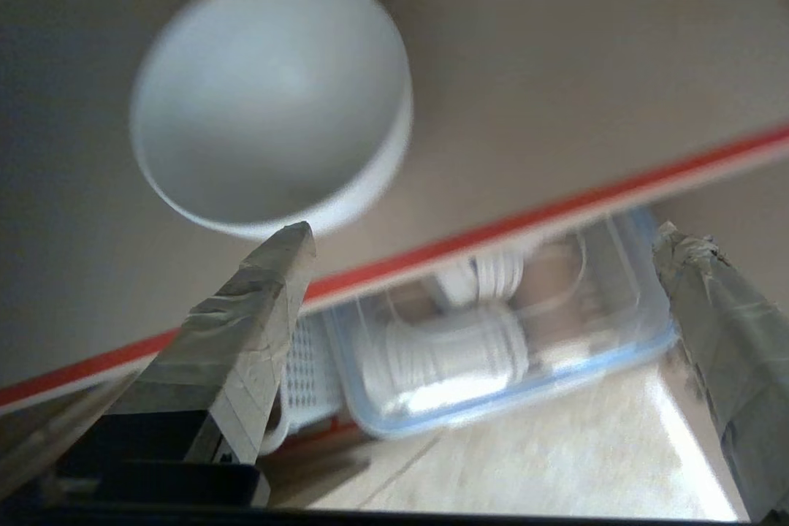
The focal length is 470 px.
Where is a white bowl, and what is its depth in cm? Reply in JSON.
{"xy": [272, 99], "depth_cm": 21.4}
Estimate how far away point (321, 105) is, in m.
0.217
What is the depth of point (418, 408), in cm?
39.6
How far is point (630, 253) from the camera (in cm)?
42.3
